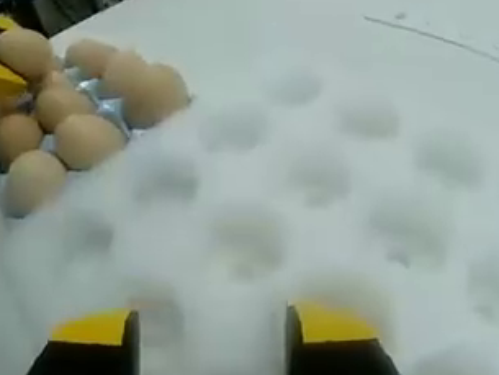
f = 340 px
Question: What's the tan egg @ column 87, row 138's width? (in cm) Roughly is fine. Format: JSON
Answer: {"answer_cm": 4}

Question: What's nearer the camera in this picture, the tan egg @ column 87, row 138 or the white egg tray @ column 324, row 187? Format: JSON
Answer: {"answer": "white egg tray"}

Question: The tan egg @ column 87, row 138 from the white egg tray @ column 324, row 187, distance? (in cm) Roughly is fine. Format: JSON
Answer: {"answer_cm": 14}

